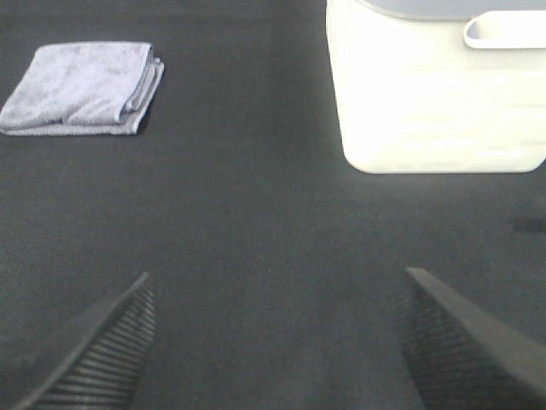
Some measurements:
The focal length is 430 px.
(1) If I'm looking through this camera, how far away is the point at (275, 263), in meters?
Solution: I'd say 0.400 meters.
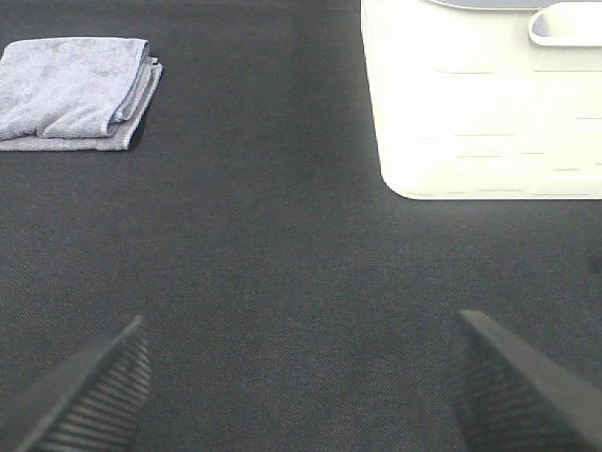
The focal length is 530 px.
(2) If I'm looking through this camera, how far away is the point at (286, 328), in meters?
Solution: I'd say 0.394 meters.
